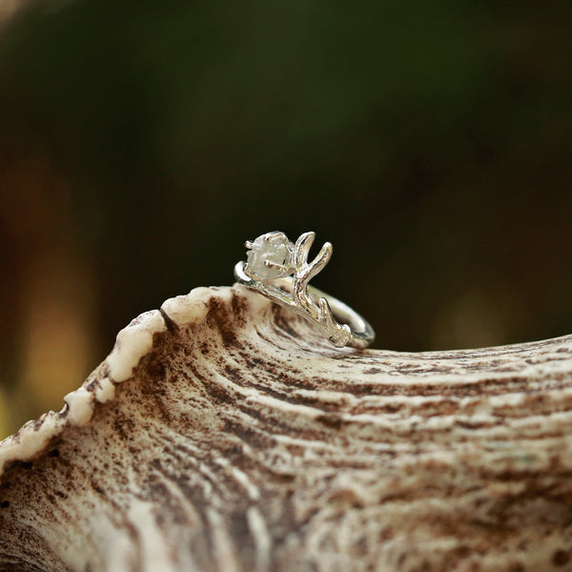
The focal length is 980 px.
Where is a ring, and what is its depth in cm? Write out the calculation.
Pixel: (295, 290)
Edges: (247, 240), (368, 344)
Apparent size = sqrt((368 - 247)**2 + (344 - 240)**2) = 160 px
True size ~ 2.2 cm
Depth = focal length * true size / apparent size = 980 * 2.2 / 160 = 13.5 cm
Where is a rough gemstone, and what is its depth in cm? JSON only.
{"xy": [272, 255], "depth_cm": 13.3}
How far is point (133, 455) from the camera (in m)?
0.112
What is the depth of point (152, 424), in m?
0.114
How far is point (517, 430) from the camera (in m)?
0.106
